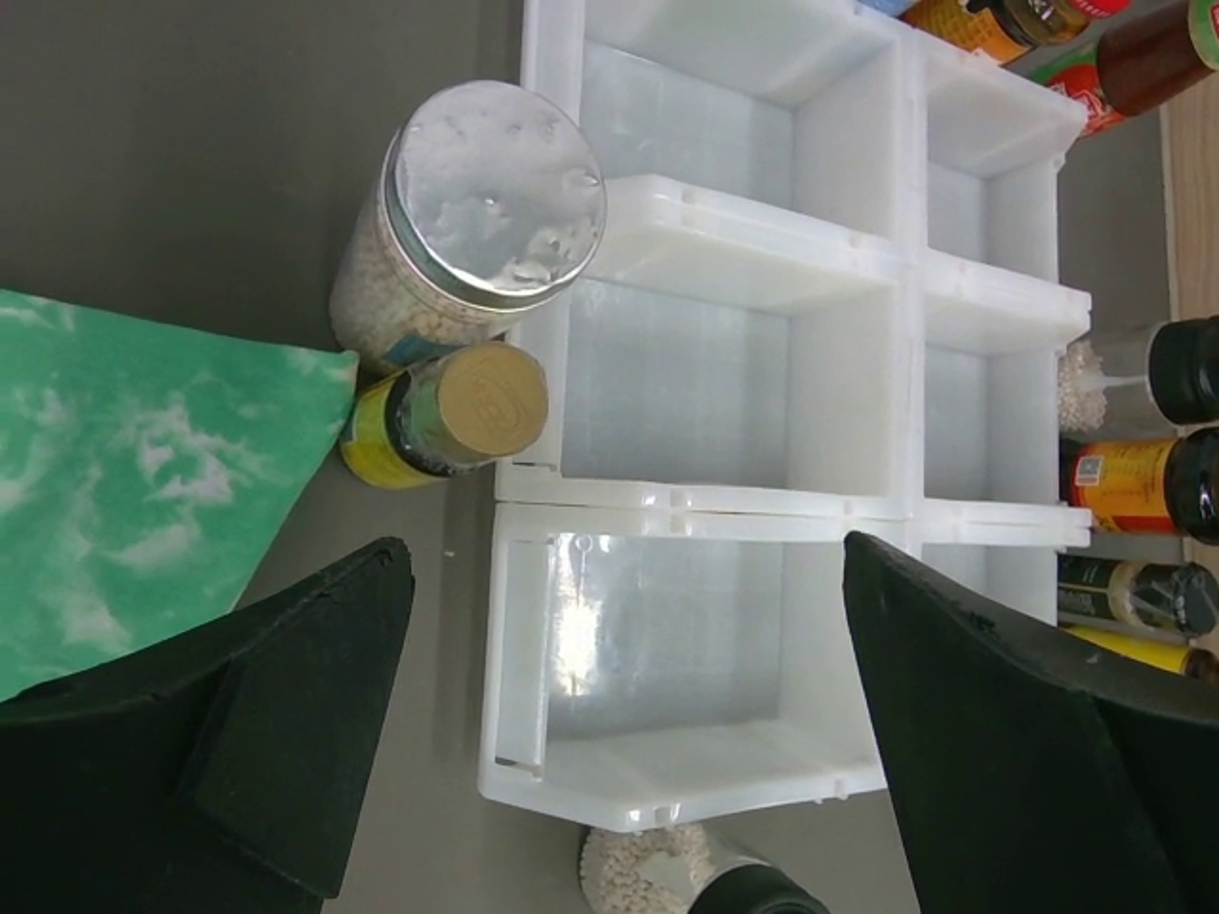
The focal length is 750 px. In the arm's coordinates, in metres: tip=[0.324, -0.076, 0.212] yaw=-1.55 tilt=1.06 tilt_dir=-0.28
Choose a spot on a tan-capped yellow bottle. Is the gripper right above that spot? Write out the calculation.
Tan-capped yellow bottle: pixel (479, 400)
Going straight down, the gripper lands at: (421, 547)
Offset right in the picture ≈ -0.018 m, ignoring height (the point only appears right of the landing spot because of the viewpoint)
Offset up in the picture ≈ 0.037 m
Picture right, in the arm's axes = (cos(yaw), sin(yaw)) = (cos(-1.55), sin(-1.55)) = (0.021, -1.000)
Picture up, in the arm's axes = (-sin(yaw), cos(yaw)) = (1.000, 0.021)
Move = offset right × picture right + offset up × picture up = -0.018 × (0.021, -1.000) + 0.037 × (1.000, 0.021) = (0.037, 0.019) m
New position = tip + move = (0.324, -0.076) + (0.037, 0.019) = (0.361, -0.057) m
Length of the move = √(0.037² + 0.019²) = 0.042 m
Lined up (within 0.02 m)? 0.042 ≥ 0.02, so no
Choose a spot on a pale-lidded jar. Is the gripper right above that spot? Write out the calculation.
Pale-lidded jar: pixel (486, 191)
Going straight down, the gripper lands at: (421, 547)
Offset right in the picture ≈ -0.018 m, ignoring height (the point only appears right of the landing spot because of the viewpoint)
Offset up in the picture ≈ 0.090 m
Picture right, in the arm's axes = (cos(yaw), sin(yaw)) = (cos(-1.55), sin(-1.55)) = (0.021, -1.000)
Picture up, in the arm's axes = (-sin(yaw), cos(yaw)) = (1.000, 0.021)
Move = offset right × picture right + offset up × picture up = -0.018 × (0.021, -1.000) + 0.090 × (1.000, 0.021) = (0.090, 0.020) m
New position = tip + move = (0.324, -0.076) + (0.090, 0.020) = (0.414, -0.056) m
Length of the move = √(0.090² + 0.020²) = 0.092 m
Lined up (within 0.02 m)? 0.092 ≥ 0.02, so no
